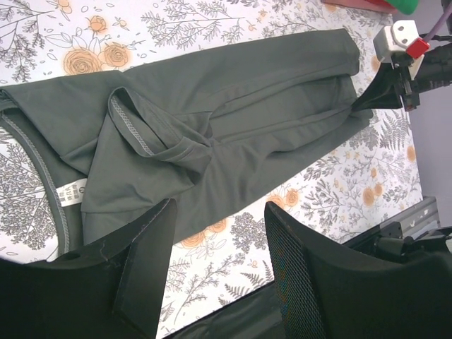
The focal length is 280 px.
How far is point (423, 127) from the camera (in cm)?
69.2
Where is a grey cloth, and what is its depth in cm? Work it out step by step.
Position in the image: (207, 128)
Edge pixels: (175, 57), (207, 225)
Size in pixels = sqrt((207 - 175)^2 + (225 - 57)^2) = 171 px
Physical size: about 22.7 cm
Distance from the camera = focal length * physical size / size in pixels = 280 * 22.7 / 171 = 37.2 cm
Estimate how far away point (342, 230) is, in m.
0.53
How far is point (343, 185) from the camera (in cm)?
53.3
